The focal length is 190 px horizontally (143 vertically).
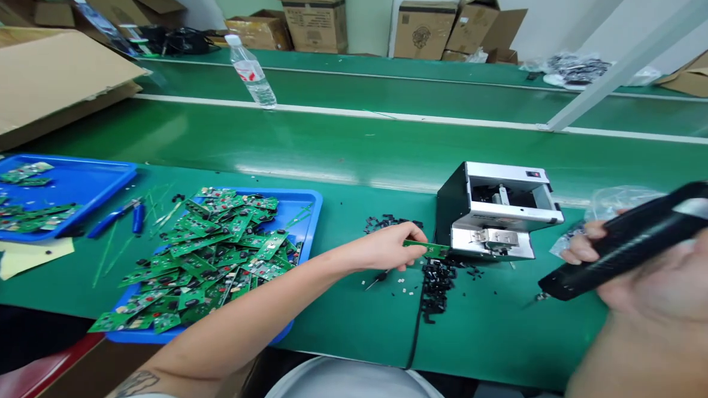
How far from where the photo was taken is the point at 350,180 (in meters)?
0.478

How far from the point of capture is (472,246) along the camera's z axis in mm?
281

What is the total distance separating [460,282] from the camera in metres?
0.316

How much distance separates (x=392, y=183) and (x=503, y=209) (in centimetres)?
25.8

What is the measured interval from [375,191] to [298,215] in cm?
18.7

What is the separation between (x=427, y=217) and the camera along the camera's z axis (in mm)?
400

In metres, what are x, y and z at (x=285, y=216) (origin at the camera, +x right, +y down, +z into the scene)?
(-0.148, 0.052, 0.419)

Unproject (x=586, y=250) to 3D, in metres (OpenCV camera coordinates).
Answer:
(0.253, 0.074, 0.181)

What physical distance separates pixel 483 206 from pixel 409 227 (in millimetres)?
110

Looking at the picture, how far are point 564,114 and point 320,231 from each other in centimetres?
84.5

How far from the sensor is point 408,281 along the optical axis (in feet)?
1.060

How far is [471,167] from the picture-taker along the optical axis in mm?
291

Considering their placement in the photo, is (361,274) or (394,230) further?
(361,274)

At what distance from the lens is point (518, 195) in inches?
12.03

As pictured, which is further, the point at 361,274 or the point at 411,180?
the point at 411,180

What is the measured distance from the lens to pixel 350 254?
0.690 feet

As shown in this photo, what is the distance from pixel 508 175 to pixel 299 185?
16.51 inches

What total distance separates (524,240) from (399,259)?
0.232 metres

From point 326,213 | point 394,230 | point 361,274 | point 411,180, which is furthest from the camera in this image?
point 411,180

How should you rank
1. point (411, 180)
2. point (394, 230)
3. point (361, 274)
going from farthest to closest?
point (411, 180) > point (361, 274) > point (394, 230)

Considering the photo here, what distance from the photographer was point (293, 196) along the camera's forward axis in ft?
1.473

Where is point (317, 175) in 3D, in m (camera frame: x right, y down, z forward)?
(-0.094, -0.078, 0.495)
